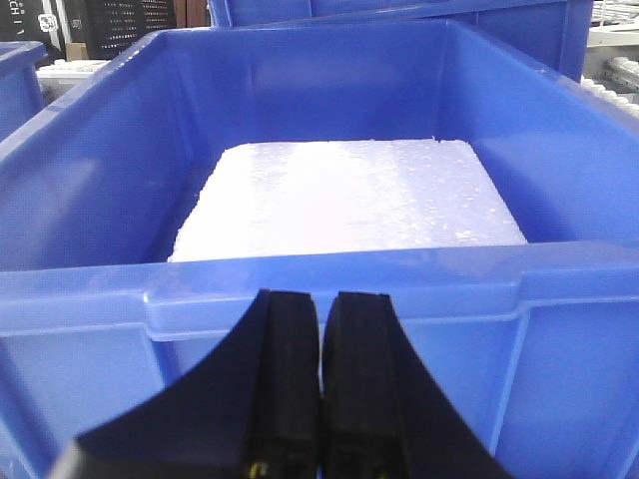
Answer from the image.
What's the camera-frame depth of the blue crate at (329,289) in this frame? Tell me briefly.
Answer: It's about 0.164 metres away.
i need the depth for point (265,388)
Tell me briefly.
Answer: Its depth is about 0.082 metres.
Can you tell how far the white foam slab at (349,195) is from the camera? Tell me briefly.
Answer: Close to 0.409 metres.
